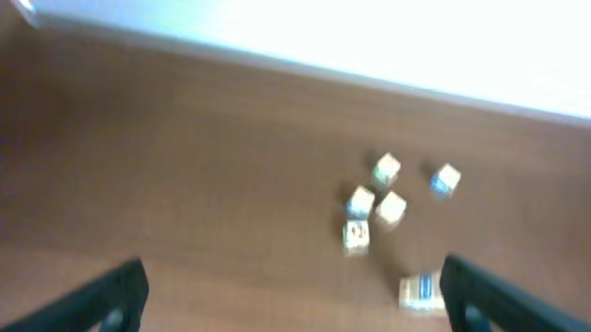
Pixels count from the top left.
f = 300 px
Q: Pixel (196, 63) and pixel (43, 300): distance? (Unit: cm) Digits only.
A: 43.6
Q: What's the depth of pixel (402, 221) in this frame? (Unit: cm) Digits only.
A: 47.8
Q: i need the depth for pixel (43, 300)
(Unit: cm) Digits only.
A: 37.7
